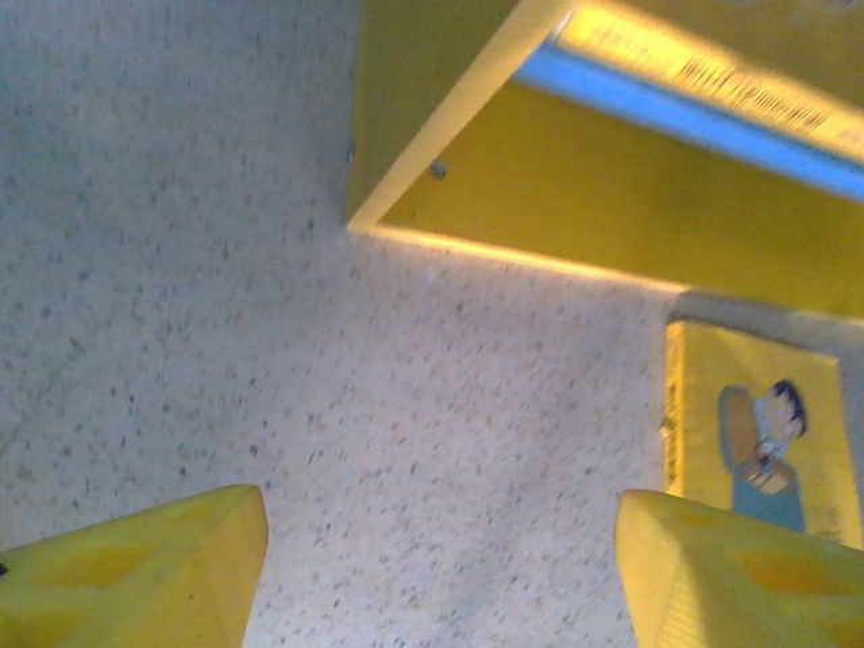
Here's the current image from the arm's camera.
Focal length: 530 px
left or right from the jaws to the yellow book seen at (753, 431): right
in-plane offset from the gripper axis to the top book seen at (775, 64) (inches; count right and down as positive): 3.6, -2.8
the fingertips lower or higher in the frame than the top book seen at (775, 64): lower
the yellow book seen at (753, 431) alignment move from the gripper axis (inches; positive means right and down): 7.7, 5.3
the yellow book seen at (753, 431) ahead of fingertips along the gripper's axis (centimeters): 19.6
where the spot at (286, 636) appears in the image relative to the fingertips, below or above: below
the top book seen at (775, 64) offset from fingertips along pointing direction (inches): 3.8
